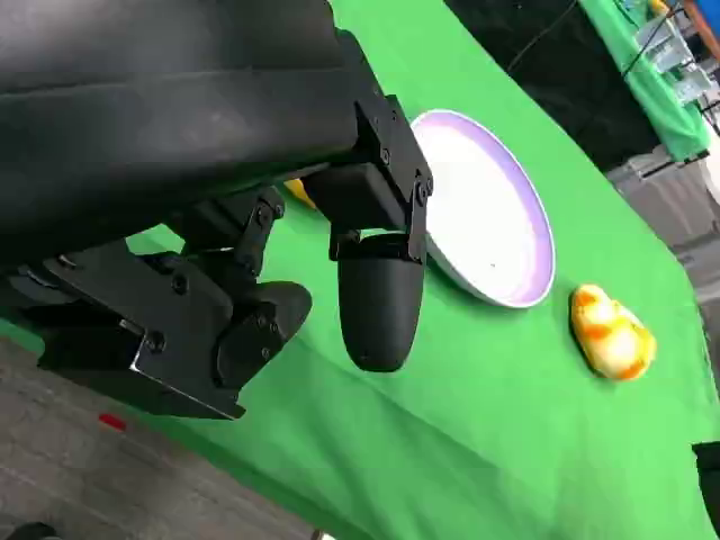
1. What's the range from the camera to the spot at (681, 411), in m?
0.536
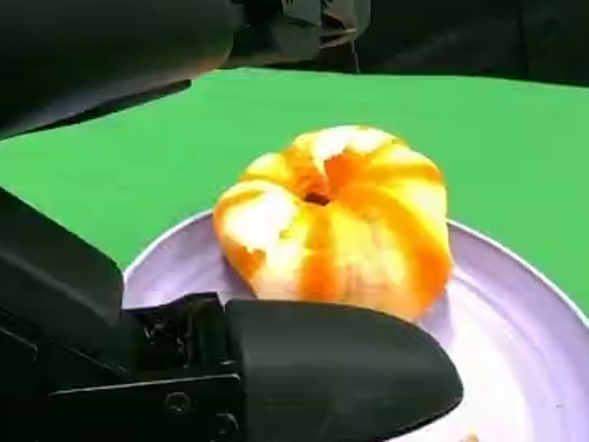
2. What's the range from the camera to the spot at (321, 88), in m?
0.514
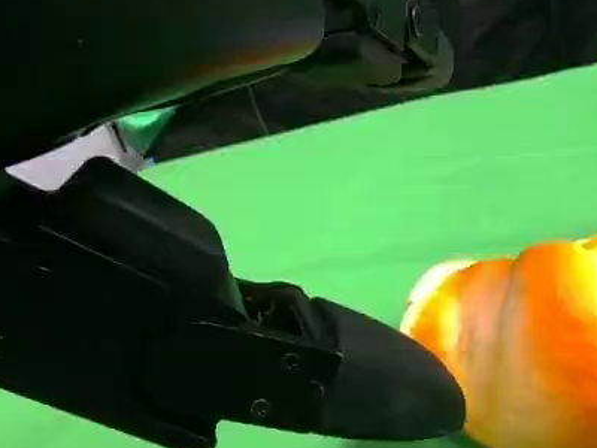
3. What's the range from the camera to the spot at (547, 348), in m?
0.137
